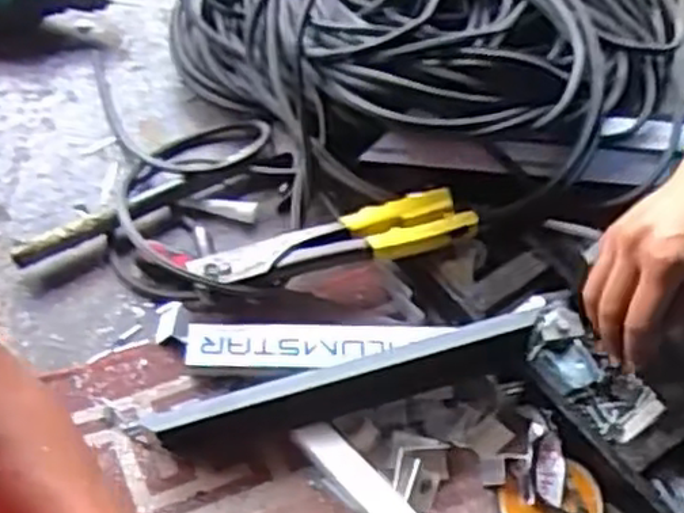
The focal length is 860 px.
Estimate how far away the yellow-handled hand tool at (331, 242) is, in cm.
76.2
